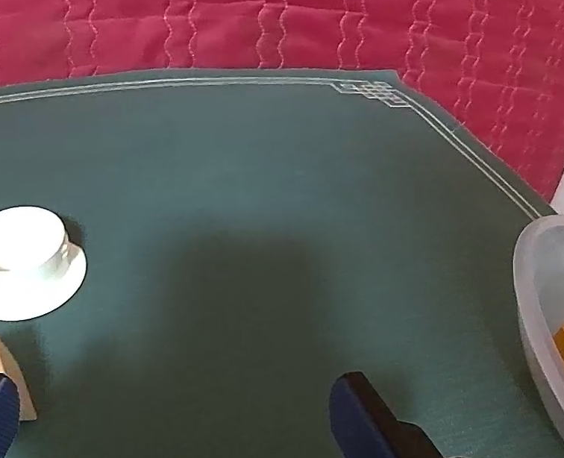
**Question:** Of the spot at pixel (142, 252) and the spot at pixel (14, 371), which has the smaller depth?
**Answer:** spot at pixel (14, 371)

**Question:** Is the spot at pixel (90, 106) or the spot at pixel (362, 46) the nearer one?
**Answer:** spot at pixel (90, 106)

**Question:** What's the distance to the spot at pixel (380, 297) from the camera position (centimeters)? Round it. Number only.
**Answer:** 24

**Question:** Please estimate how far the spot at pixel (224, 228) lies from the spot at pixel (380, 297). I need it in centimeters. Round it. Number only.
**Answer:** 10

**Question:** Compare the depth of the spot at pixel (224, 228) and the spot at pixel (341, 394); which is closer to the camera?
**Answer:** spot at pixel (341, 394)

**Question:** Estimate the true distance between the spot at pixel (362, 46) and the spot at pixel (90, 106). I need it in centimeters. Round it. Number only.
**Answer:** 33

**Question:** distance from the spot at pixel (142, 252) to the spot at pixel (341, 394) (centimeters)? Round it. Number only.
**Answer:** 16

